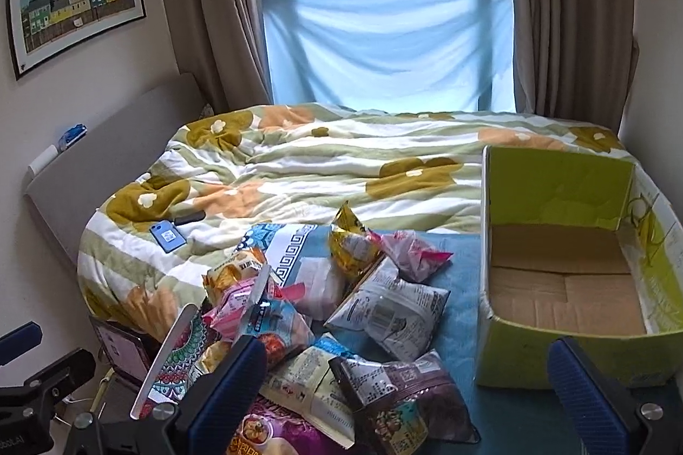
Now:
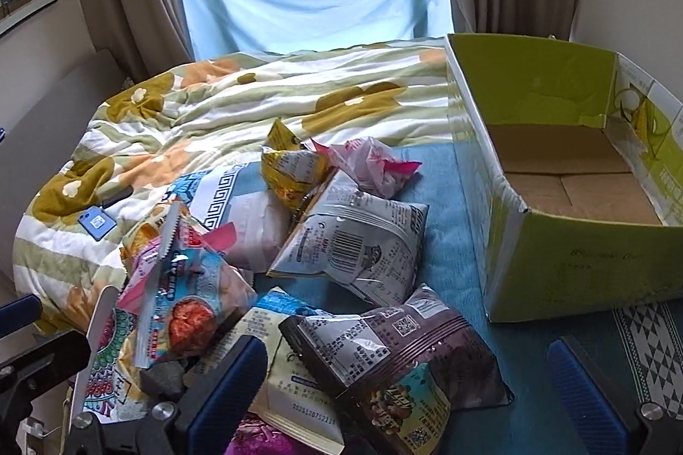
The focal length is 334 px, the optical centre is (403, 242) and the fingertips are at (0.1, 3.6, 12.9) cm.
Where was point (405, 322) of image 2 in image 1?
[408, 373]
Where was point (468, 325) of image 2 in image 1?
[452, 383]
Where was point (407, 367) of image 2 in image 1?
[403, 400]
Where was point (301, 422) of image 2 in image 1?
[330, 423]
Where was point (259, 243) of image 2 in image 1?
[320, 299]
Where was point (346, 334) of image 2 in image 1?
[370, 374]
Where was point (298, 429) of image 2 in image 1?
[326, 427]
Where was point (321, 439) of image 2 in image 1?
[340, 435]
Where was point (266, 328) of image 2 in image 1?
[319, 361]
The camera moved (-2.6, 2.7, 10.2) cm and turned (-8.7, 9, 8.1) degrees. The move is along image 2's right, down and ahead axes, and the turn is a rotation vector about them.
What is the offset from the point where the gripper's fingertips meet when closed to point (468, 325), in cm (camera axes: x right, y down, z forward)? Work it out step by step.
In image 1: (452, 383)
Lens distortion: too large to triangulate
Depth ≈ 18.9 cm
Right of the camera ≈ 3.9 cm
Down from the camera ≈ 4.9 cm
Offset = (right, down, depth) - fingertips = (3.9, 4.9, 18.9) - (0.1, 3.6, 12.9) = (3.8, 1.3, 6.0) cm
Between the fingers? no
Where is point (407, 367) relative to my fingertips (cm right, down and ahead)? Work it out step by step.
In image 1: (403, 400)
Lens distortion: too large to triangulate
Depth ≈ 16.1 cm
Right of the camera ≈ 0.2 cm
Down from the camera ≈ 6.3 cm
Offset = (right, down, depth) - fingertips = (0.2, 6.3, 16.1) - (0.1, 3.6, 12.9) = (0.1, 2.7, 3.2) cm
Between the fingers? no
